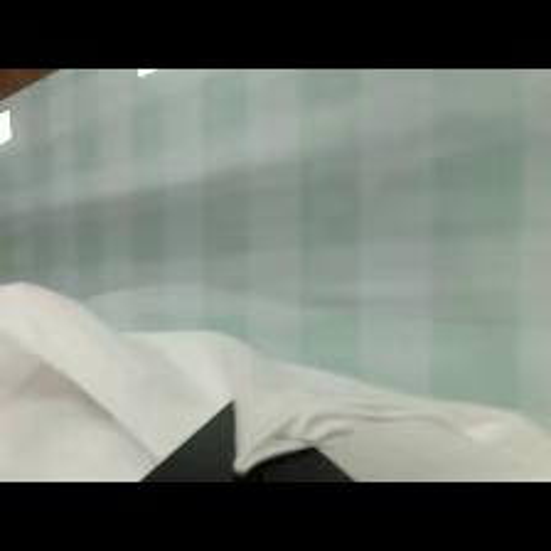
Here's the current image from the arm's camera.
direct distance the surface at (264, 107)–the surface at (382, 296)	13.2cm.
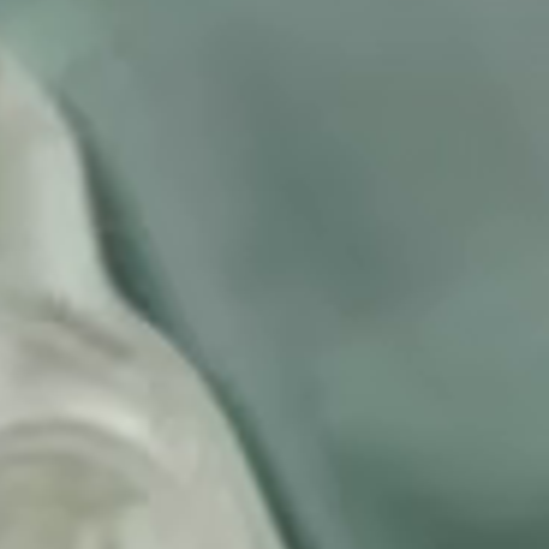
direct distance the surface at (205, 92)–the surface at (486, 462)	5.1cm.
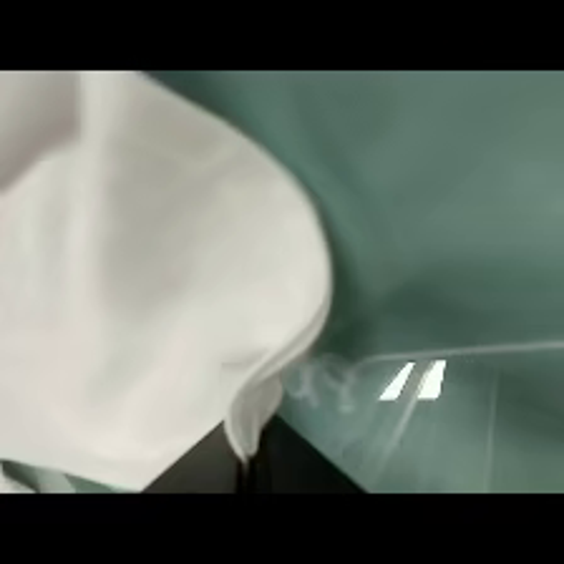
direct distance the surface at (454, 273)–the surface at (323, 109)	4.7cm.
